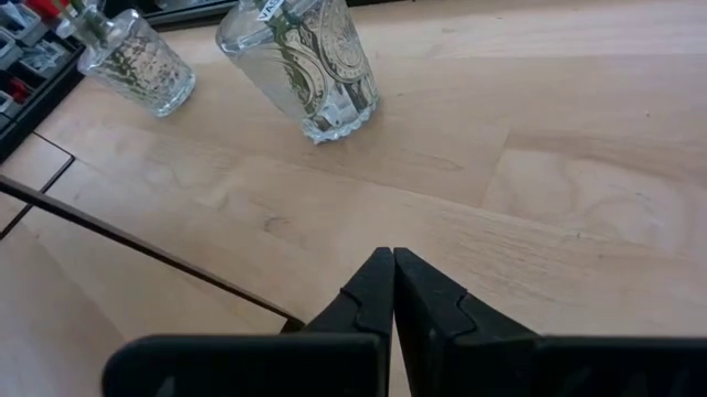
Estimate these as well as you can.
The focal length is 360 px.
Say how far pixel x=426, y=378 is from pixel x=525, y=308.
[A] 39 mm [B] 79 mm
B
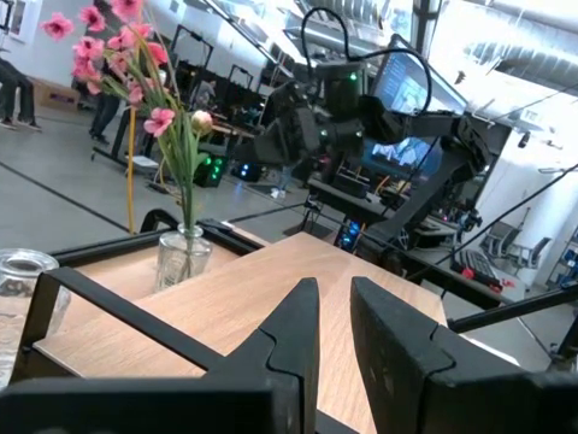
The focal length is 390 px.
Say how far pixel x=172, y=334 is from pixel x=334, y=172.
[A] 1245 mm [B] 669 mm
A
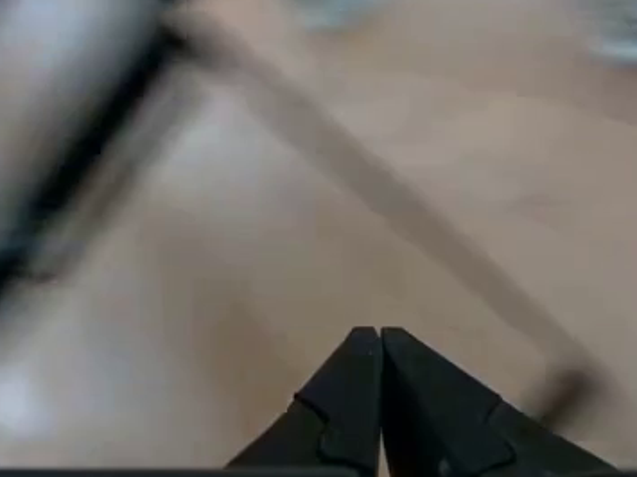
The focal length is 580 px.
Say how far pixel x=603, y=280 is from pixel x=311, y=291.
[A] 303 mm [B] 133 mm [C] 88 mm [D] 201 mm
B
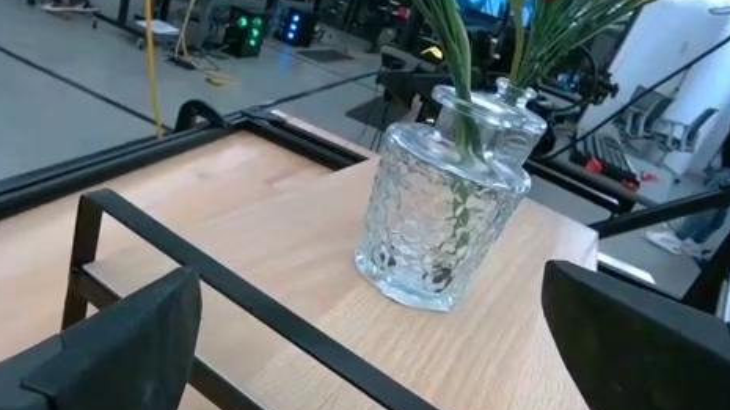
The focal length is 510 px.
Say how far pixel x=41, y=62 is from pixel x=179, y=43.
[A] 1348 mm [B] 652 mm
A
